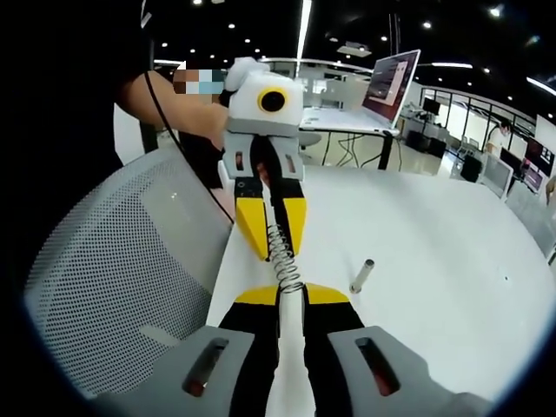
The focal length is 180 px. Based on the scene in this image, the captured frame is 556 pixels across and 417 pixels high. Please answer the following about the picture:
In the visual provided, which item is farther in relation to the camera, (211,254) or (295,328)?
(211,254)

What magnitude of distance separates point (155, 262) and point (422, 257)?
1.326 feet

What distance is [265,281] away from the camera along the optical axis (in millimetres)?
231

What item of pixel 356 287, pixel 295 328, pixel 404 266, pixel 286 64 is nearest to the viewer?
pixel 295 328

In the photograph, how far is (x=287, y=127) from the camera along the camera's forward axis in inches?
6.94

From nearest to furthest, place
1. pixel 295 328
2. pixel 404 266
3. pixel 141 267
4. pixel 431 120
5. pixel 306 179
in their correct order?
1. pixel 141 267
2. pixel 295 328
3. pixel 404 266
4. pixel 306 179
5. pixel 431 120

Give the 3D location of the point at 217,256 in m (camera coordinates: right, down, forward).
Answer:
(-0.107, 0.081, 0.267)

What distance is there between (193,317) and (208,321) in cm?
2.7

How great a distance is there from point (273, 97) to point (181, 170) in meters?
0.173

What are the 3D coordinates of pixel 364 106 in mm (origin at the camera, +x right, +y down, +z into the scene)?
(315, -395, 613)

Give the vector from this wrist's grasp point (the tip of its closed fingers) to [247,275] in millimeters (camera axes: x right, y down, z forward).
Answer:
(-57, 36, 112)

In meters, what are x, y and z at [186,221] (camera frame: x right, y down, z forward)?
(-0.137, 0.022, 0.228)

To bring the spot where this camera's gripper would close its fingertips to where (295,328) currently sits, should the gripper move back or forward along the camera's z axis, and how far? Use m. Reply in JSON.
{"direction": "forward", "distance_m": 0.050}

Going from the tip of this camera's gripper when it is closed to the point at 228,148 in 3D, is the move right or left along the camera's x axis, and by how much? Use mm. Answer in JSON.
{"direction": "left", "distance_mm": 62}

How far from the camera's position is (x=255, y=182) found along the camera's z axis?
0.543 ft

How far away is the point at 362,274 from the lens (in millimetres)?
194

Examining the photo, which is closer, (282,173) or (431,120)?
(282,173)

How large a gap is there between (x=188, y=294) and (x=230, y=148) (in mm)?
186

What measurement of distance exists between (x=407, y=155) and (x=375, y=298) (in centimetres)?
419.0

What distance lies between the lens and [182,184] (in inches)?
9.14

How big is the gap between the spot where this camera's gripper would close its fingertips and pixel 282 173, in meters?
0.106

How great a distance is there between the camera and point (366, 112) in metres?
0.581

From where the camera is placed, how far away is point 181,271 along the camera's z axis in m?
0.194

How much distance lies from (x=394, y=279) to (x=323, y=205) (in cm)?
21.0

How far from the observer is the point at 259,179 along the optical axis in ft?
0.553

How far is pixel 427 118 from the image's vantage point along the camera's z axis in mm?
3487
